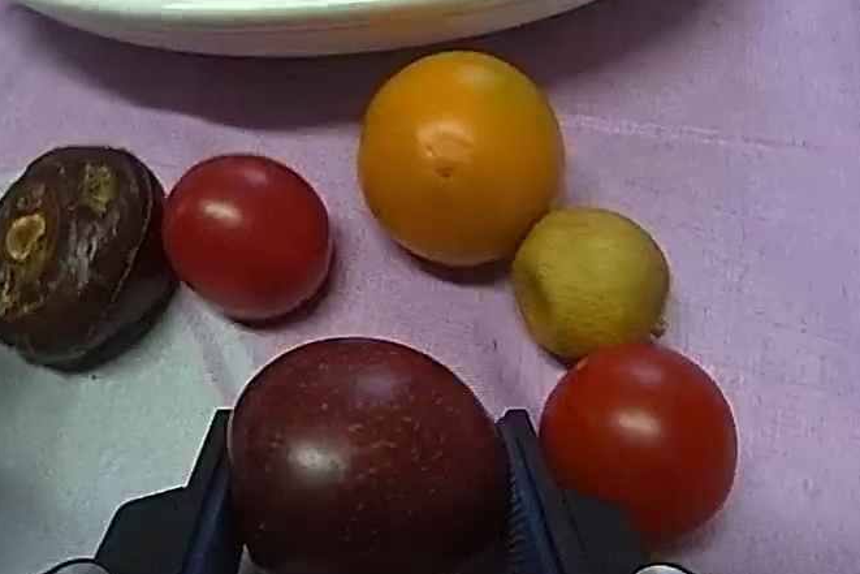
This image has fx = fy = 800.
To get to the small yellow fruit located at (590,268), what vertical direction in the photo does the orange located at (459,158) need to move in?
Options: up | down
down
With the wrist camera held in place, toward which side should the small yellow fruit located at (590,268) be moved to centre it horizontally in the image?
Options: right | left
left
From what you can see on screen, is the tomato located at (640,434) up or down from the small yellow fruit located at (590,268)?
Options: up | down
down
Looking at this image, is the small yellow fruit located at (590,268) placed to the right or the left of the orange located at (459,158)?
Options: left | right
right
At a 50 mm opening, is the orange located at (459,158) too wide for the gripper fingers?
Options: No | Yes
No
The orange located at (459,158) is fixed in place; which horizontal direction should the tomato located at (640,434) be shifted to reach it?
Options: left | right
left
